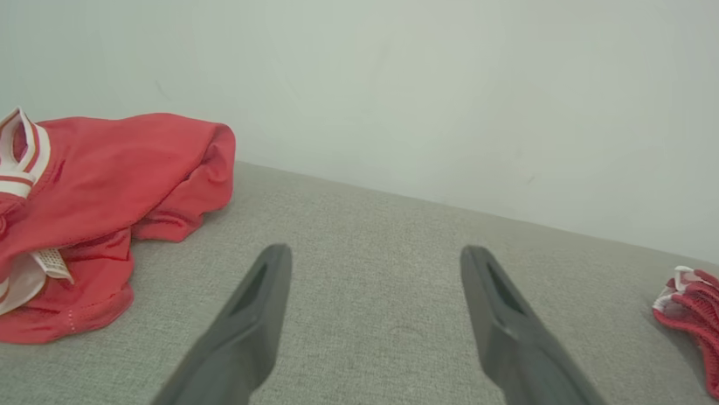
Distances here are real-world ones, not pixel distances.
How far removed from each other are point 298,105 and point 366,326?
458 mm

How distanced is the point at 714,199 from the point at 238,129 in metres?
0.77

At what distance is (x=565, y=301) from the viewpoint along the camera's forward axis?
1.105 ft

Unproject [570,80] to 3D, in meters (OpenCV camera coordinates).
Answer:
(0.300, -0.173, 0.618)

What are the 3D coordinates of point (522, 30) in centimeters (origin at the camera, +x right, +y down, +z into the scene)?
(22.3, -23.5, 59.9)

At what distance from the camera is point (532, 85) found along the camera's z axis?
0.62 metres

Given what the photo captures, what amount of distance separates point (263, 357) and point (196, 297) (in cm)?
21.1

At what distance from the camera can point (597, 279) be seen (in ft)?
1.26

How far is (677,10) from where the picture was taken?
57.6 cm

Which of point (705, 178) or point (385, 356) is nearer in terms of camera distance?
point (385, 356)

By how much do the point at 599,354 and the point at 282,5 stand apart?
22.41 inches

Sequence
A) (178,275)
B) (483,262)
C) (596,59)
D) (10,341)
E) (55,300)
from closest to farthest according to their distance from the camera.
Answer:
(483,262), (10,341), (55,300), (178,275), (596,59)

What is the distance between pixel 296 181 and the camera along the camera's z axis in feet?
1.56

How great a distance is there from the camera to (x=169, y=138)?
0.36m

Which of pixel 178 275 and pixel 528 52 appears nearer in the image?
pixel 178 275

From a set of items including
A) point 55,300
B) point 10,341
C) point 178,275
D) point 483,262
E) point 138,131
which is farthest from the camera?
point 138,131

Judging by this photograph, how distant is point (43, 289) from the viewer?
24.7 cm

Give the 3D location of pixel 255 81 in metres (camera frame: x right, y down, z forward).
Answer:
(-0.155, -0.178, 0.650)

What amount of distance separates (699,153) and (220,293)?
724mm

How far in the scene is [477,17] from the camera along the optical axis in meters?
0.60

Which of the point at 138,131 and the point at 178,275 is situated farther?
the point at 138,131

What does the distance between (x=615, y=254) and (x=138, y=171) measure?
0.47m

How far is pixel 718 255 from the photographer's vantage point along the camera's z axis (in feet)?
2.28
